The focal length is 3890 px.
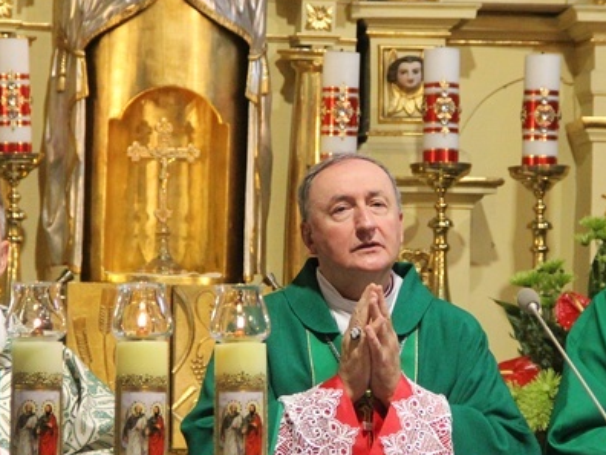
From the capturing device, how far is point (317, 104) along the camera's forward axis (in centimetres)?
1448

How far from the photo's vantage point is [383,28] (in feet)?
48.4

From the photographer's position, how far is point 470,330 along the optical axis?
8.75 meters

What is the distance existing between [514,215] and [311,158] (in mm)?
1009

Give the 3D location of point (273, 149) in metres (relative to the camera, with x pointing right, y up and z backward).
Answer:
(-0.11, 0.29, -14.66)

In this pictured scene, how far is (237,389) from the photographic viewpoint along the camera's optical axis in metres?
6.82

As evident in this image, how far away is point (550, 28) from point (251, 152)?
1887 mm

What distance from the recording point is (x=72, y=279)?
13.7 m

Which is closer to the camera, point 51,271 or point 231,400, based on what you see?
point 231,400

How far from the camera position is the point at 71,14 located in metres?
13.7

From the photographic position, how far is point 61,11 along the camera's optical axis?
13812 millimetres

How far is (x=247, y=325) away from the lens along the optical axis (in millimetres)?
6917

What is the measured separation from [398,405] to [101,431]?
619 millimetres

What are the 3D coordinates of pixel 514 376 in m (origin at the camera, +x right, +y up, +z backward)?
(0.60, -0.42, -10.96)

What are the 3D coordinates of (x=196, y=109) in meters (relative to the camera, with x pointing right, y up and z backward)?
(-0.38, 0.42, -13.96)

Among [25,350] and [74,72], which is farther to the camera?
[74,72]

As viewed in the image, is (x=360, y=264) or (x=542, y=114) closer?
(x=360, y=264)

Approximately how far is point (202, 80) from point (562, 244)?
6.22ft

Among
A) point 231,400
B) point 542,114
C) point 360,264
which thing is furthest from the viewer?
point 542,114

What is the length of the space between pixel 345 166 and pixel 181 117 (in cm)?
530

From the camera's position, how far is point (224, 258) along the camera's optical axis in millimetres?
13890

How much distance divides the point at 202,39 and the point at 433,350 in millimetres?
5305

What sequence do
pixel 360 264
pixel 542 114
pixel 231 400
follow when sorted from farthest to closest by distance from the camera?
1. pixel 542 114
2. pixel 360 264
3. pixel 231 400
